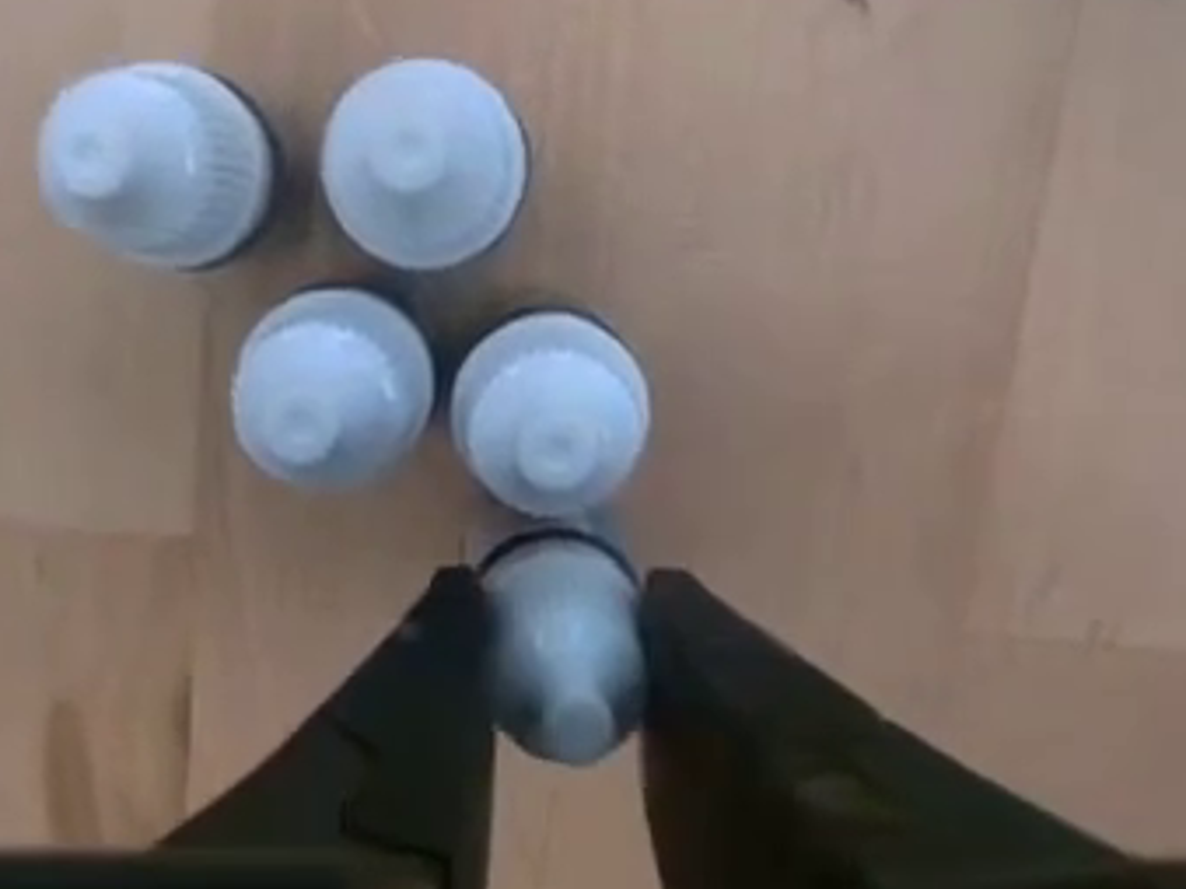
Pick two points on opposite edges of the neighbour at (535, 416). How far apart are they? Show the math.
Physical size: about 1.6 cm
Edges: (453, 416), (648, 416)
Size in the image = 648 - 453 = 195 px
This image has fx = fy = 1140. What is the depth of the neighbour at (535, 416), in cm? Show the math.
Depth = focal length * physical size / size in the image = 1140 * 1.6 / 195 = 9.4 cm
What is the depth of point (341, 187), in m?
0.093
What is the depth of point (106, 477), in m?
0.135
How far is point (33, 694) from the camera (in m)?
0.141
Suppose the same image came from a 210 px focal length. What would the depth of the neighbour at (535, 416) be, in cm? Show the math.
Depth = focal length * physical size / size in the image = 210 * 1.6 / 195 = 1.7 cm
